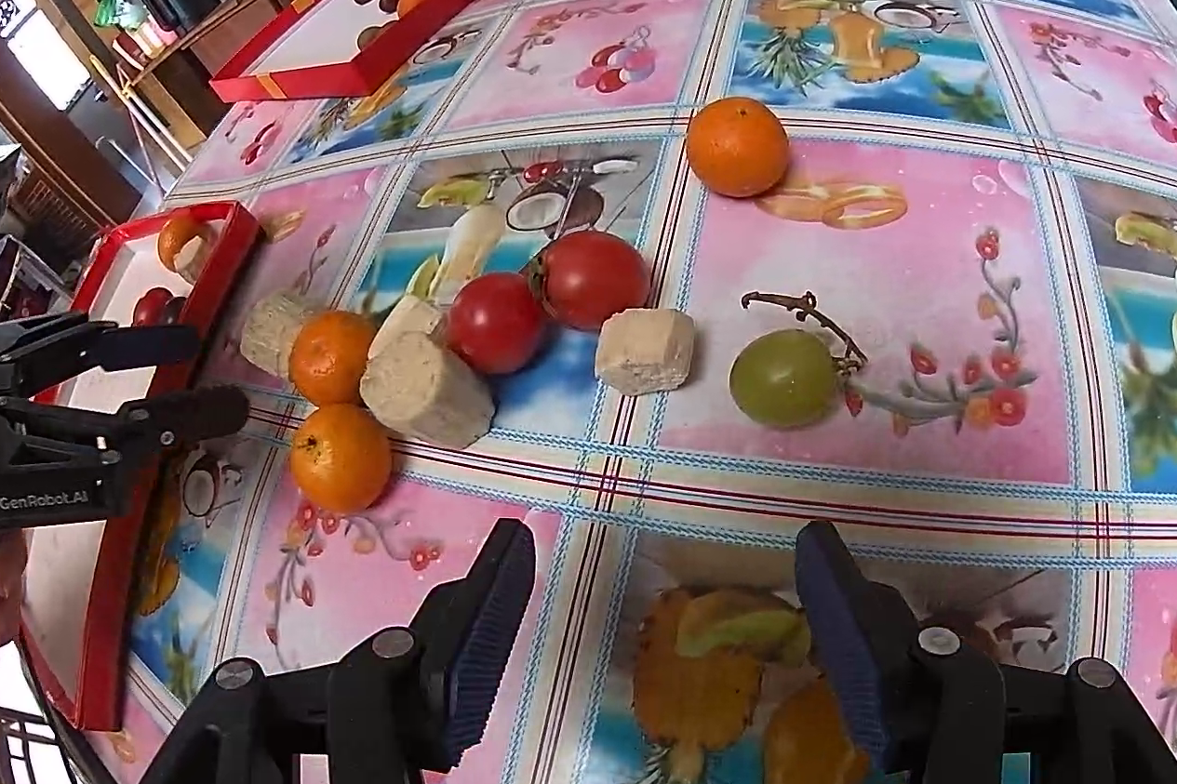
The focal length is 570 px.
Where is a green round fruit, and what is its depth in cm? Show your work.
Pixel: (783, 378)
Edge pixels: (730, 393), (834, 367)
Size in the image = sqrt((834 - 730)^2 + (393 - 367)^2) = 107 px
Physical size ≈ 2.8 cm
Distance = focal length * physical size / size in the image = 570 * 2.8 / 107 = 14.9 cm
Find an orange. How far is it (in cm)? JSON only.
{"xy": [737, 144], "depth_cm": 17.4}
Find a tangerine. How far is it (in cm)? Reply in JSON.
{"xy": [328, 353], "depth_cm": 17.1}
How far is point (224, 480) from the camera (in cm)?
19.3
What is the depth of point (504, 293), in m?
0.16
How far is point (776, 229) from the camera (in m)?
0.19
